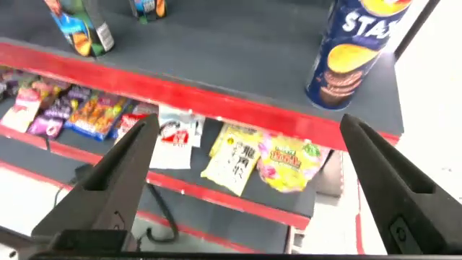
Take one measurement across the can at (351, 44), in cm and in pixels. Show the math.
Real size ≈ 6.1 cm
Opposite edges: (326, 29), (375, 59)
Size in pixels = √((375 − 326)² + (59 − 29)²) = 57 px
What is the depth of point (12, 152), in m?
1.144
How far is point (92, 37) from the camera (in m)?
0.355
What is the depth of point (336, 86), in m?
0.285
